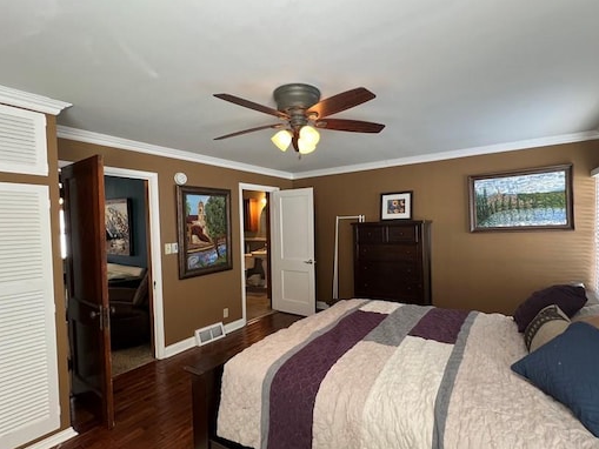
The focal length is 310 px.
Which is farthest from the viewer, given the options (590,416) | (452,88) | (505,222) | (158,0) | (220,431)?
(505,222)

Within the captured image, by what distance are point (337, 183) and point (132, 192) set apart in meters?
3.12

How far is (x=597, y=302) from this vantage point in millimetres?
2399

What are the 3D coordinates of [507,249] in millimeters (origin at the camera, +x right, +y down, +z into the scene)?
(2459, 302, 3551)

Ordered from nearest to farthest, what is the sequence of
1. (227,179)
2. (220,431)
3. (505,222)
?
(220,431) → (505,222) → (227,179)

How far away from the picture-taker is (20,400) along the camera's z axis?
2070 mm

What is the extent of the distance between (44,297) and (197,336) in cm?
191

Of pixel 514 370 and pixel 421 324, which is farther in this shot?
pixel 421 324

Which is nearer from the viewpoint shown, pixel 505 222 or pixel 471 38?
pixel 471 38

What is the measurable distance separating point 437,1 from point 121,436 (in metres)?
3.12

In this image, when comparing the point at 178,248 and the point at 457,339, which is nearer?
the point at 457,339

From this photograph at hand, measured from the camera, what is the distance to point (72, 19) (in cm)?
140

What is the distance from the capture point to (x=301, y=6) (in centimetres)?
129

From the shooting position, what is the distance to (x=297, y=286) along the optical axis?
481 cm

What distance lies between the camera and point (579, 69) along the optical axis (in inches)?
71.1

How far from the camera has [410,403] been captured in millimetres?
1219

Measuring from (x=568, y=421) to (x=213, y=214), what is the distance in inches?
149

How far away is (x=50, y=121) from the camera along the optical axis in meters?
2.27

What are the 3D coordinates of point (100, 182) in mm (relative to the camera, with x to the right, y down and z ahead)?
(-1354, -282, 2249)

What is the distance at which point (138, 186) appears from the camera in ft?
16.0

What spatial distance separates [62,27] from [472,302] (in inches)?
171

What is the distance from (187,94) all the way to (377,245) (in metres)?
2.81

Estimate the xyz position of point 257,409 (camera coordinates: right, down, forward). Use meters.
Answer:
(-0.20, 0.90, 1.51)
